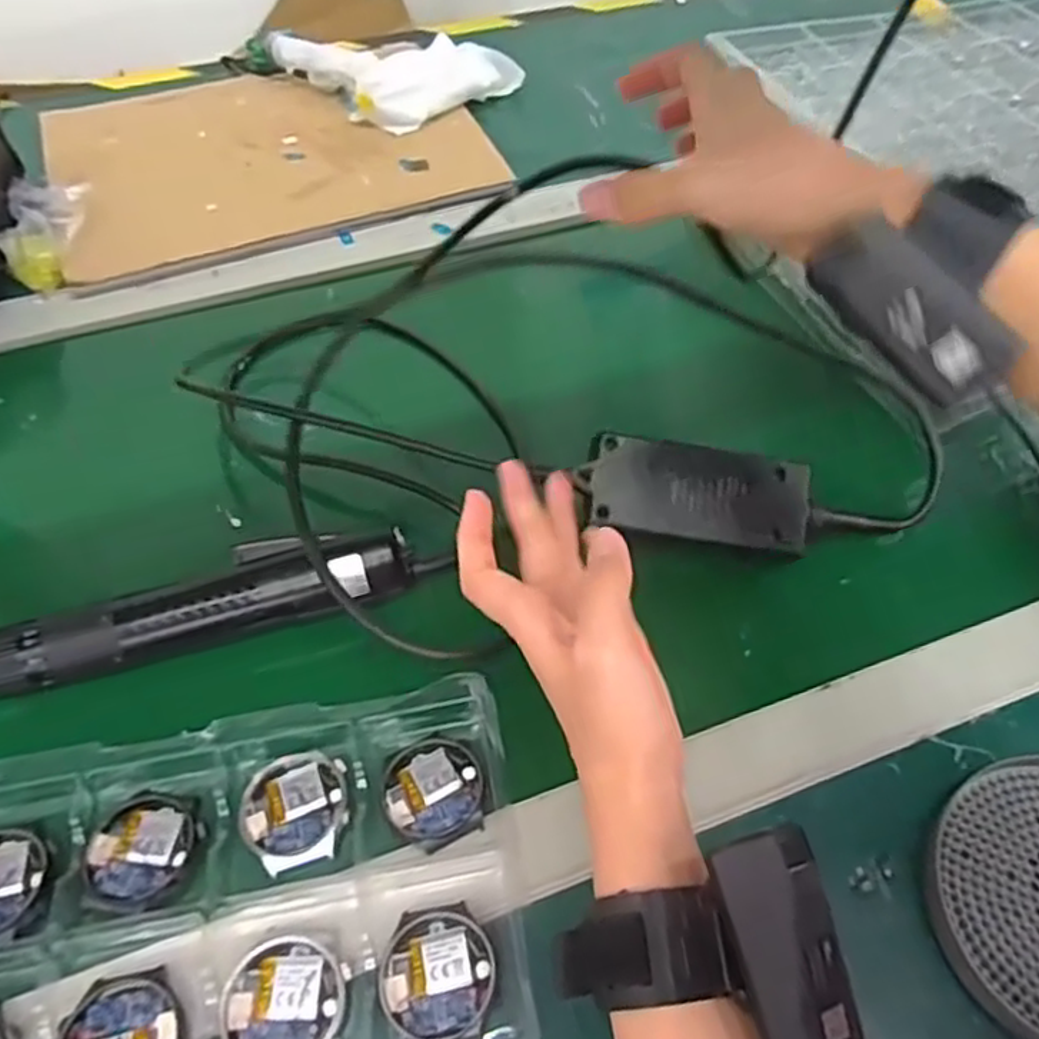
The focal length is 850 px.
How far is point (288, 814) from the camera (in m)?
0.37
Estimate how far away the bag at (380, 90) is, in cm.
74.0
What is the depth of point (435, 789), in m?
0.38
